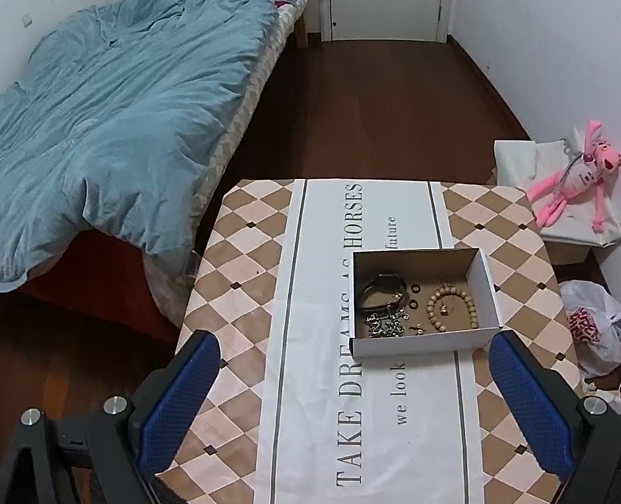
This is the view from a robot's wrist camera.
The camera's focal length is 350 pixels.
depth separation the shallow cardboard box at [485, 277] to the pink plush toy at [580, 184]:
37.8cm
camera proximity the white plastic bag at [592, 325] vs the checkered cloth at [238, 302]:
the checkered cloth
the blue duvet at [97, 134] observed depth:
51.3cm
